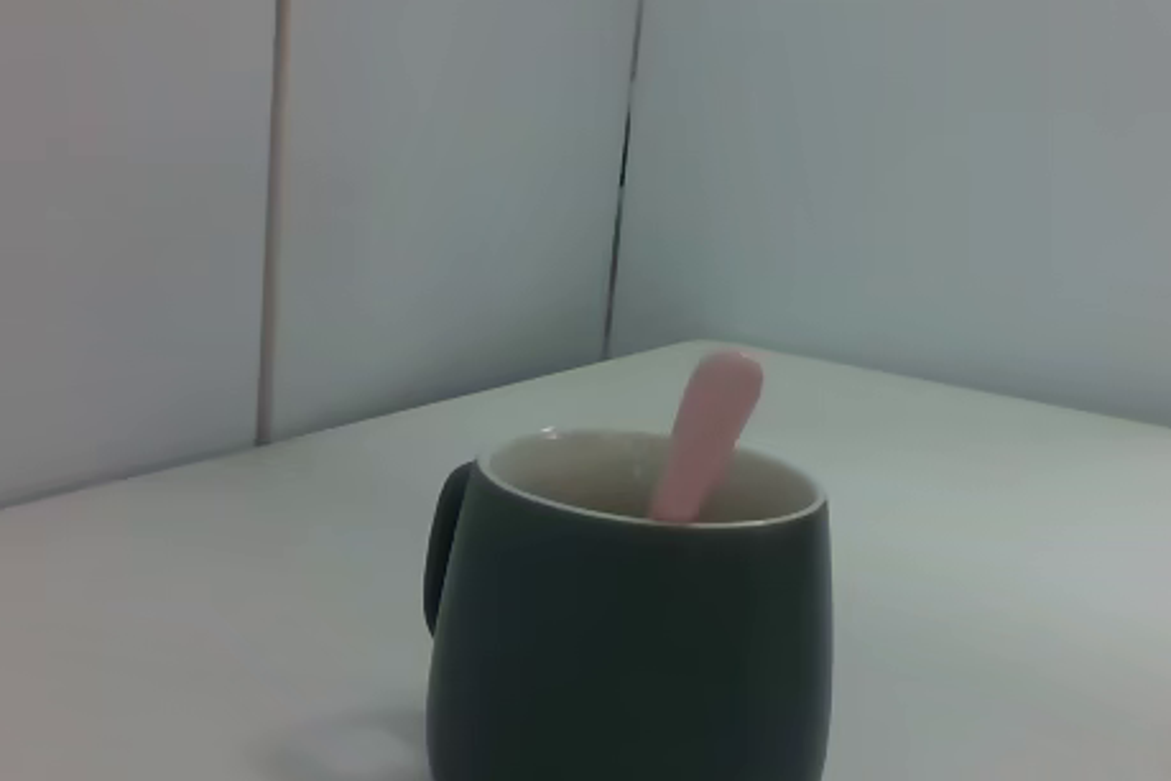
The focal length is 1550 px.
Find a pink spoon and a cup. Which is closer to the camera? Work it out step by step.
Pink spoon: at (725, 386), depth ≈ 36.9 cm
Cup: at (628, 680), depth ≈ 32.5 cm
Depths: 32.5 < 36.9
Answer: cup
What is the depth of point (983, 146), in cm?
84.6
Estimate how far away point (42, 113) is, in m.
0.536
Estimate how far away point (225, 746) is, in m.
0.402
